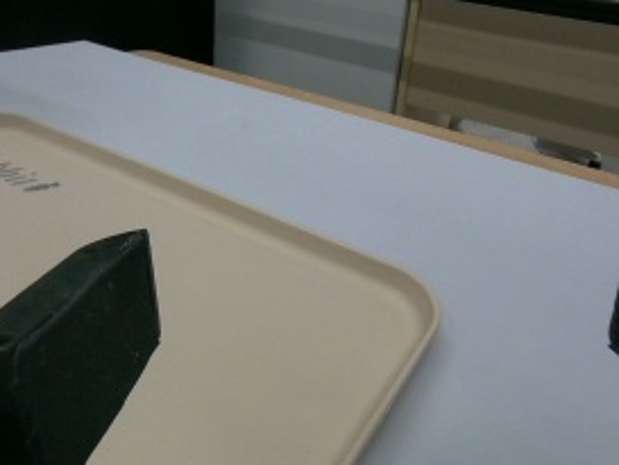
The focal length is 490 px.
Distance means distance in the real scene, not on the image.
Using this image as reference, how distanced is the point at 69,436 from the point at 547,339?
0.212 meters

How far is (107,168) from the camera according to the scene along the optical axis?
33.7cm

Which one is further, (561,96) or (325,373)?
(561,96)

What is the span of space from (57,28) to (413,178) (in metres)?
1.129

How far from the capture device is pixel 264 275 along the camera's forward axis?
0.819 ft

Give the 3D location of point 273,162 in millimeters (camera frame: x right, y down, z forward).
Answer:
(-26, -53, 372)

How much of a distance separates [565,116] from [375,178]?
1.135 metres

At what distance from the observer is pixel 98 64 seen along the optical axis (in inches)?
22.44

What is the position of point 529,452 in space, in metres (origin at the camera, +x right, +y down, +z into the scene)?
(0.078, 0.078, 0.171)

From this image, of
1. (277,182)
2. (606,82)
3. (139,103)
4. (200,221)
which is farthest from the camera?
(606,82)

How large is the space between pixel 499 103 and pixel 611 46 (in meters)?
0.300

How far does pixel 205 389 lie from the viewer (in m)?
0.189

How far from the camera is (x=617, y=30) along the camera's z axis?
110.8 cm

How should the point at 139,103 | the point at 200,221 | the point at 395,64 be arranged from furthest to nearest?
the point at 395,64 → the point at 139,103 → the point at 200,221

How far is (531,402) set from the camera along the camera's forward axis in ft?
0.626

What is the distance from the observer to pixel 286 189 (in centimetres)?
33.7

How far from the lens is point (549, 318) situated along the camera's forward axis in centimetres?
23.4

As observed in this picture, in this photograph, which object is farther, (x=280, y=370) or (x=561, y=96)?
(x=561, y=96)

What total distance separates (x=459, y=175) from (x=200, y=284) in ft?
0.731

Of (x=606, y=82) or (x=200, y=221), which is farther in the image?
(x=606, y=82)

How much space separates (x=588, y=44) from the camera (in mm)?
1156

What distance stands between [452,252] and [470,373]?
0.302 ft

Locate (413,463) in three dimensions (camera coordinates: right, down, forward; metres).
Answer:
(0.036, 0.078, 0.167)
